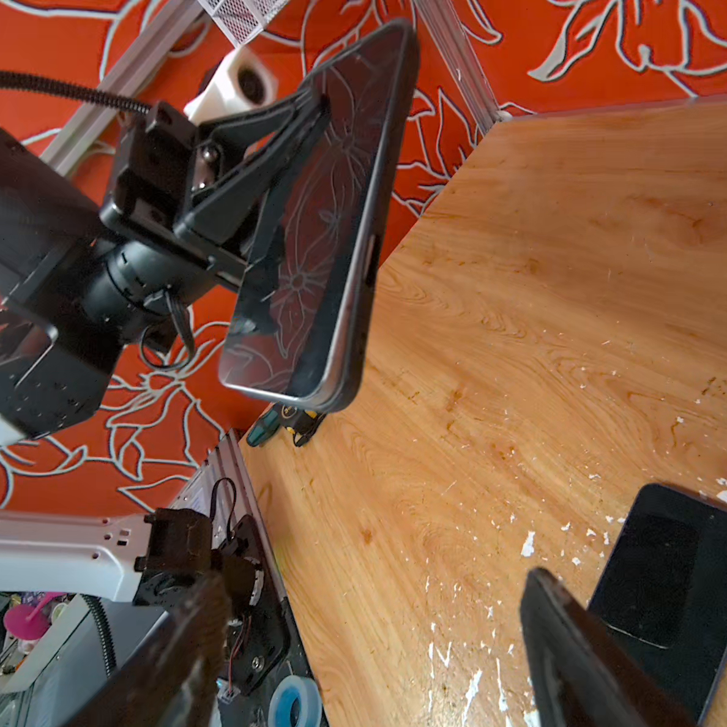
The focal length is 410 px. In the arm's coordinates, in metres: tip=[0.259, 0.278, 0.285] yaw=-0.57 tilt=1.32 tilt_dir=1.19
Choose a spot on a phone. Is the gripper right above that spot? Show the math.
Phone: at (674, 590)
Spot straight below the gripper: (646, 715)
Offset right in the image ≈ 0.043 m
Offset up in the image ≈ 0.055 m
Image right, in the arm's axes = (cos(yaw), sin(yaw)) = (cos(-0.57), sin(-0.57)) = (0.842, -0.540)
Image up, in the arm's axes = (-sin(yaw), cos(yaw)) = (0.540, 0.842)
Move = offset right · image right + offset up · image up = 0.043 · (0.842, -0.540) + 0.055 · (0.540, 0.842) = (0.066, 0.023) m
Target = tip + move = (0.259, 0.278) + (0.066, 0.023) = (0.325, 0.301) m
Distance to move = √(0.066² + 0.023²) = 0.070 m
Lined up (within 0.02 m)? 0.070 ≥ 0.02, so no
